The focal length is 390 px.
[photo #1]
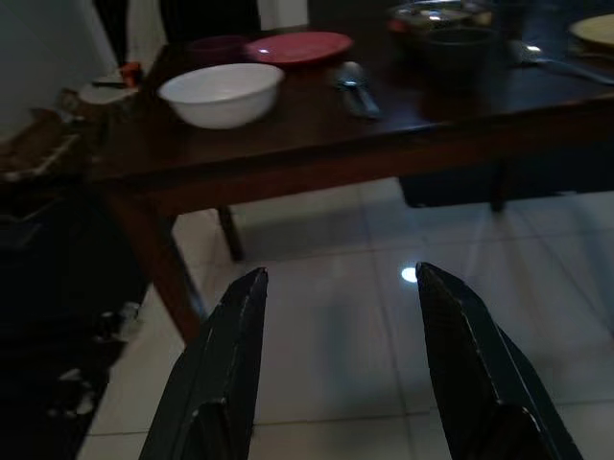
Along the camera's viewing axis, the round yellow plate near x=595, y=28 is 65 cm out.
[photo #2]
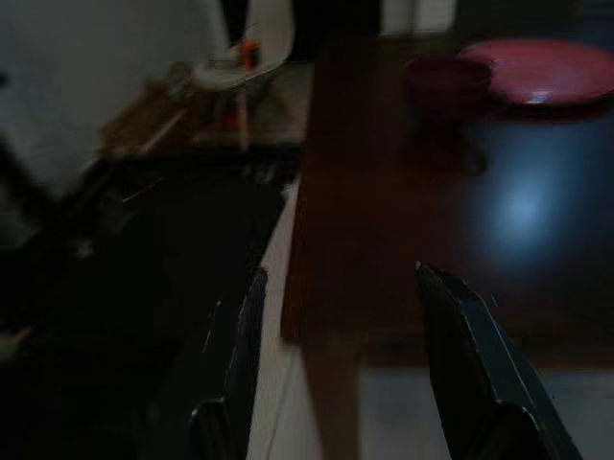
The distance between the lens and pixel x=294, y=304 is 27 cm.
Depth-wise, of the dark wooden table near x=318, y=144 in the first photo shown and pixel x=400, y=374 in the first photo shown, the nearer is the dark wooden table near x=318, y=144 in the first photo shown.
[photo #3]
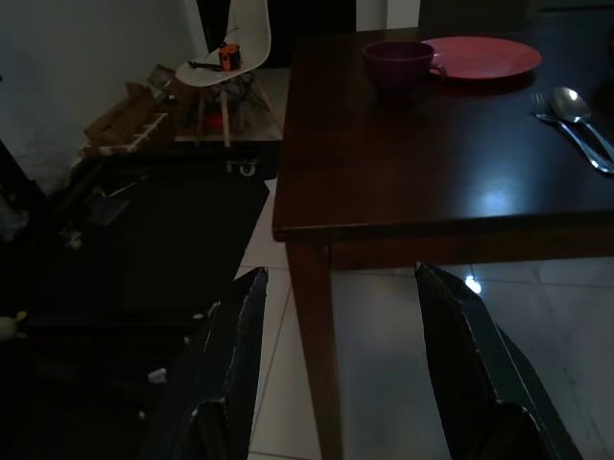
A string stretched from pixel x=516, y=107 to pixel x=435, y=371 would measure 49 cm.
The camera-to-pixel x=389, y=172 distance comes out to 40 cm.
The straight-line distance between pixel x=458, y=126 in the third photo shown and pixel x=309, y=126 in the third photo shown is 18 cm.
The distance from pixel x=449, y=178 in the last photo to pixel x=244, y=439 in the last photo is 35 cm.
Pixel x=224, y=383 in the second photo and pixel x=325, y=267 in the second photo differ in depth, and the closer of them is pixel x=224, y=383 in the second photo.
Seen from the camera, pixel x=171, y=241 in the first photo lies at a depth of 53 cm.
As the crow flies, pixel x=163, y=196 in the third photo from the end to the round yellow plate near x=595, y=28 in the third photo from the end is 73 cm.
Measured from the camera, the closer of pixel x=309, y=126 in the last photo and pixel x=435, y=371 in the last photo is pixel x=435, y=371 in the last photo.
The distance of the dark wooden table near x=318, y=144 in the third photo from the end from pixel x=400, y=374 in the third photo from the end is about 70 cm.
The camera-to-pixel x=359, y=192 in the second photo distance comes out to 36 cm.
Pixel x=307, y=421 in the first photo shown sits 89 cm from the camera.
